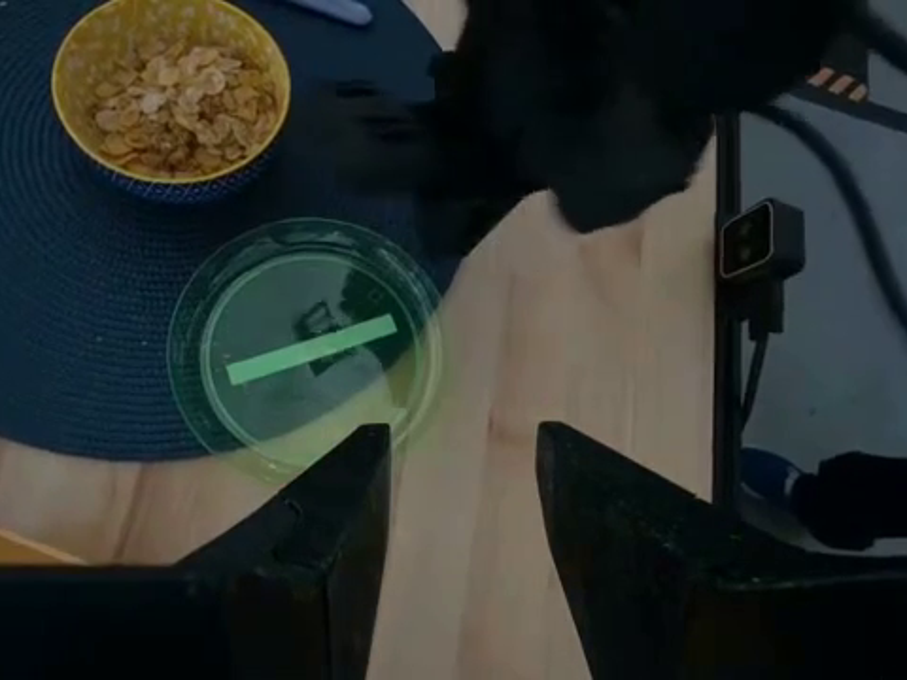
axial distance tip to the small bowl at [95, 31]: 26.8 cm
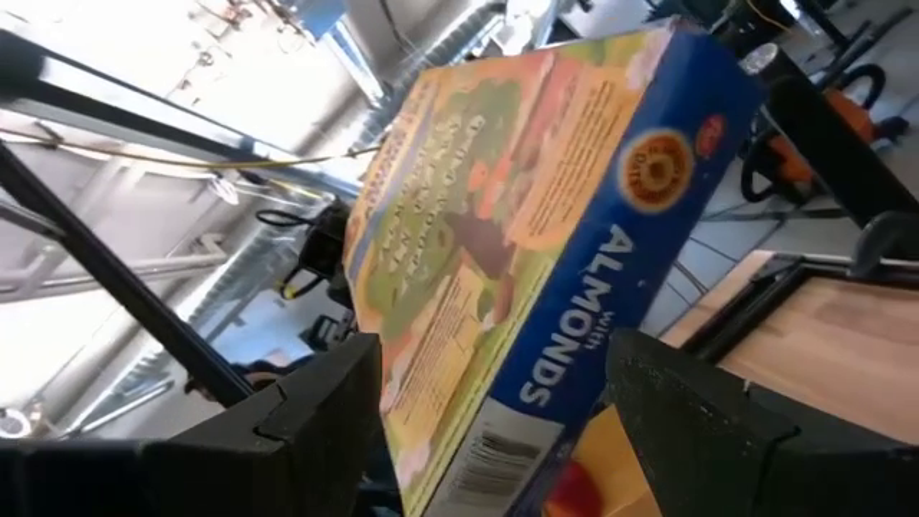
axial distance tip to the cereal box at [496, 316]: 2.7 cm
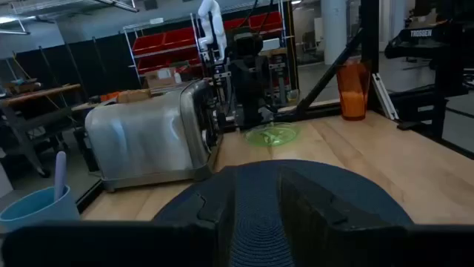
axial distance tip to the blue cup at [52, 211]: 16.2 cm
